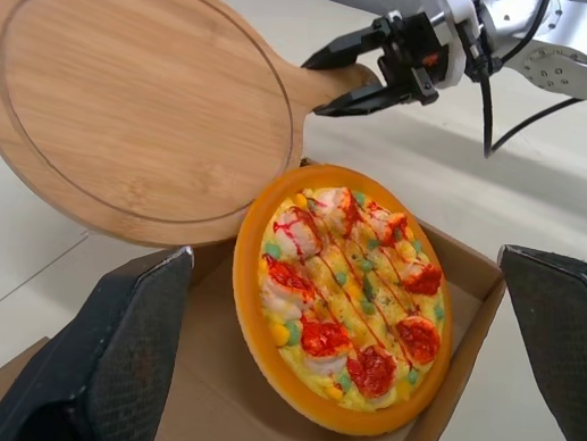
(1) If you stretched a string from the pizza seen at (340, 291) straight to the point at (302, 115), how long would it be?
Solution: approx 13.5 centimeters
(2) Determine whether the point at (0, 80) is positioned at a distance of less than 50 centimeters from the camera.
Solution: Yep.
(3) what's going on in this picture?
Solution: a robot gripper is holding a wooden paddle board by its handle next to a pizza that's partly in a cardboard box, with another gripper's dark fingers at the edges of the view.
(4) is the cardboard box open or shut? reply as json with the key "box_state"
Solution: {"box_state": "open"}
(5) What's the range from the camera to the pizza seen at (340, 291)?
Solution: The camera is 26.5 centimeters from the pizza seen at (340, 291).
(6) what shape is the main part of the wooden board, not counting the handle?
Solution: round
